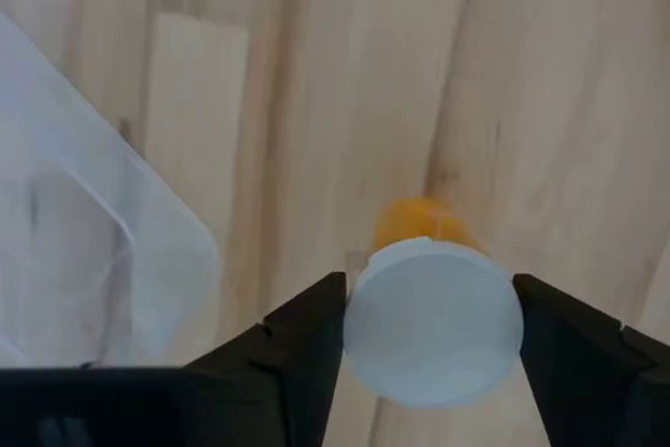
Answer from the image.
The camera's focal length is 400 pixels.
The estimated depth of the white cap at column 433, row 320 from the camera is 9.2 cm.
